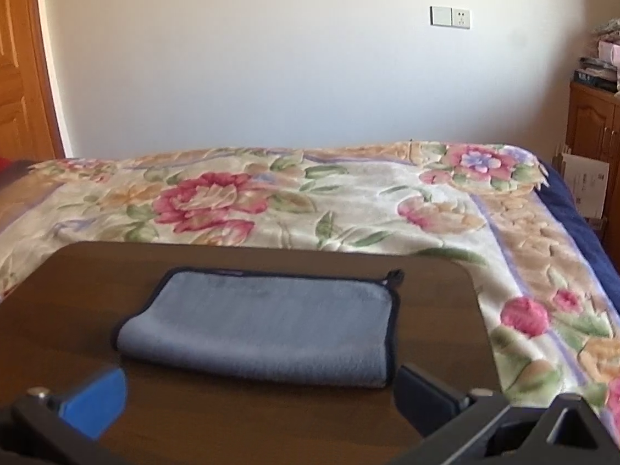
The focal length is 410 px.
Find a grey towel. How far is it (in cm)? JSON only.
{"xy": [284, 329], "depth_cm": 43.5}
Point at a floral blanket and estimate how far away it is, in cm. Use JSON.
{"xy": [467, 205], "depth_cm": 70.8}
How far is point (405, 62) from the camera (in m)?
1.435
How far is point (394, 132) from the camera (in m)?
1.598
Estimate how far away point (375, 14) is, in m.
1.357
